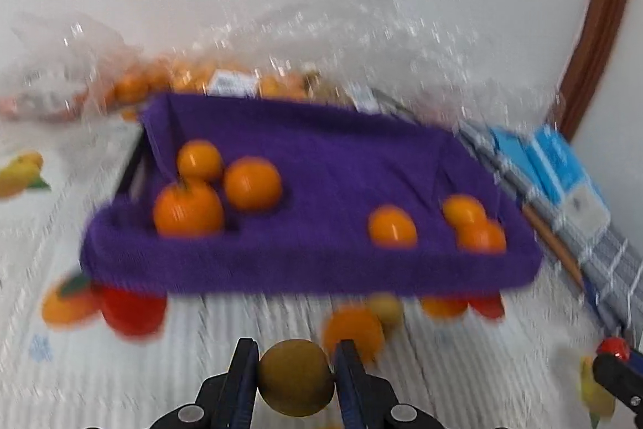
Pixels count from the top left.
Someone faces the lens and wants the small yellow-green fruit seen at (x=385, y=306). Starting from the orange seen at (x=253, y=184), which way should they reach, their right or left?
Left.

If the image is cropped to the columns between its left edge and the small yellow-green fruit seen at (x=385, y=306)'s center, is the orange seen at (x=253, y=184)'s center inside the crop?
Yes.

